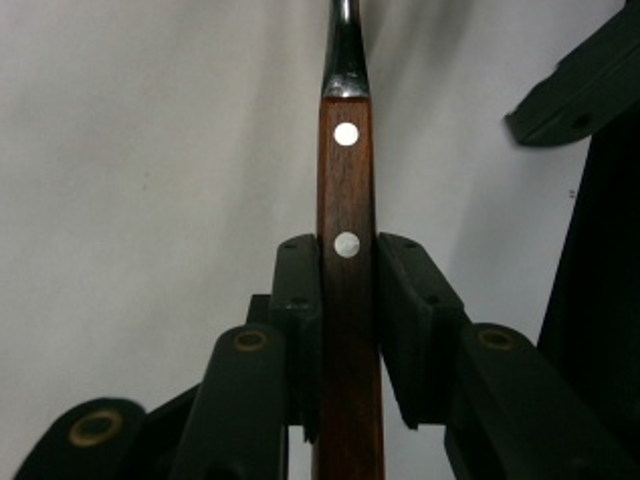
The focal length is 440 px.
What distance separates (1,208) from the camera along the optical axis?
134 mm

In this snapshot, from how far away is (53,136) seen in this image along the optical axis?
13.9 centimetres

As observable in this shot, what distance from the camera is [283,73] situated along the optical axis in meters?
0.151

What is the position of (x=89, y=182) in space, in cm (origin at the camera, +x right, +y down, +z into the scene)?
(-7.4, -1.8, 13.9)

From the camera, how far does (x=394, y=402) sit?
14.3cm

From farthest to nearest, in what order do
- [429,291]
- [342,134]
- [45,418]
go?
[45,418]
[342,134]
[429,291]

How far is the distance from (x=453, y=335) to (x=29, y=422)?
13.1cm

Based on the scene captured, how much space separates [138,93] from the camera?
5.67 inches

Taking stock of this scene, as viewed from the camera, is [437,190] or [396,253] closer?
[396,253]

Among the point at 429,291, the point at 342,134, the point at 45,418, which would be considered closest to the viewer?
the point at 429,291

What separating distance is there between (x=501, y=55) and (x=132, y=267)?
0.151m

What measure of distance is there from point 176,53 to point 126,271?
75 mm

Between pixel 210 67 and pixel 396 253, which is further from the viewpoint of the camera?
pixel 210 67

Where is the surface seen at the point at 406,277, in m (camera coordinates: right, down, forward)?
(0.015, 0.006, 0.075)

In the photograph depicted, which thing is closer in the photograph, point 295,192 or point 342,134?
point 342,134

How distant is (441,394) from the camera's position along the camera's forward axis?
68 millimetres

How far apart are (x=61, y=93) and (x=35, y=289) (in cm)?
6.4

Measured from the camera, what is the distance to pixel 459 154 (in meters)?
0.157

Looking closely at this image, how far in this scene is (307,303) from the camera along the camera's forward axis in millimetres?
69

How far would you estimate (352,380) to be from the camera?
0.082 meters

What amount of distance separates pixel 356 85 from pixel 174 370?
10.0cm

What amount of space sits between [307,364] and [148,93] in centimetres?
11.6

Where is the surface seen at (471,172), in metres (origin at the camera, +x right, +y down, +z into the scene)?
(0.054, -0.024, 0.157)
